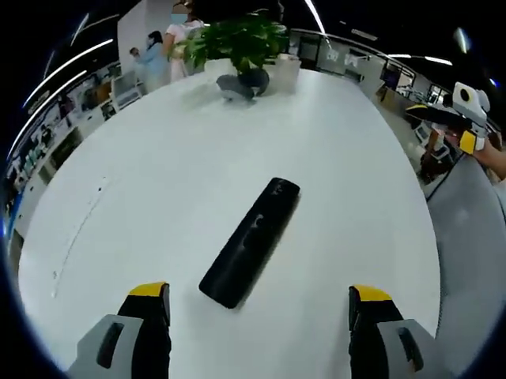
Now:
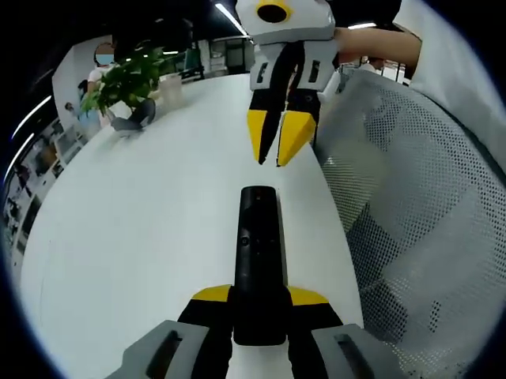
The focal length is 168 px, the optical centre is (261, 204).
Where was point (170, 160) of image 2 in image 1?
[321, 158]
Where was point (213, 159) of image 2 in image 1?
[367, 177]
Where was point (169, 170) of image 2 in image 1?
[327, 171]
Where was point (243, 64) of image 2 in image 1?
[316, 60]
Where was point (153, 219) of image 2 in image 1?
[330, 226]
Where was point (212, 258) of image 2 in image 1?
[386, 277]
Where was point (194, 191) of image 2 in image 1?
[363, 208]
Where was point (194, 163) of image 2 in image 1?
[352, 174]
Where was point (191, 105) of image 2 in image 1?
[302, 94]
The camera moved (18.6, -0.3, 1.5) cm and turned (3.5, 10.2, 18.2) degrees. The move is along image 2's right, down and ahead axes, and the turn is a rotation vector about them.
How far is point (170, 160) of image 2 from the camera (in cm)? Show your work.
Same point in image 1: (321, 158)
Lens distortion: too large to triangulate
Depth: about 25.4 cm
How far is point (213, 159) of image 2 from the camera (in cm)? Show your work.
Same point in image 1: (367, 177)
Lens distortion: too large to triangulate
Depth: about 24.8 cm
